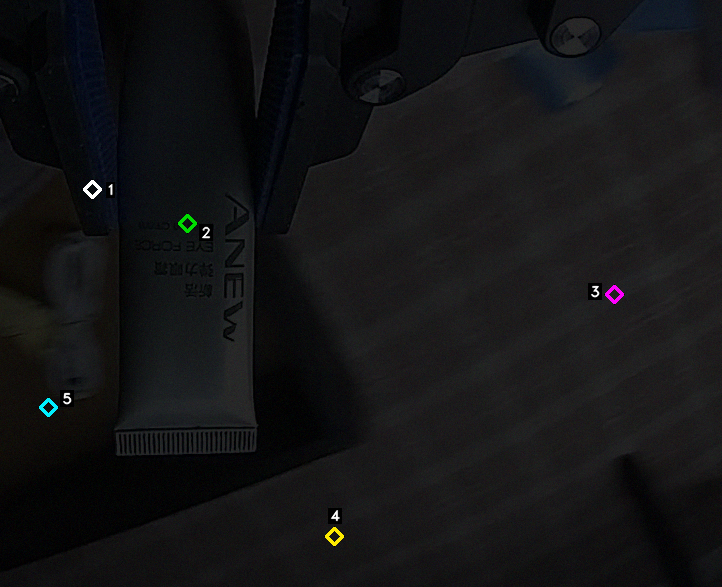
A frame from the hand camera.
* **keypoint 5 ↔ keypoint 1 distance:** 21.7 centimeters
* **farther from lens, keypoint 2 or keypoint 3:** Keypoint 3
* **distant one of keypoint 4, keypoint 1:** Keypoint 4
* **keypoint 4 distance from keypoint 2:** 24.8 centimeters
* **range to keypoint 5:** 28.0 centimeters
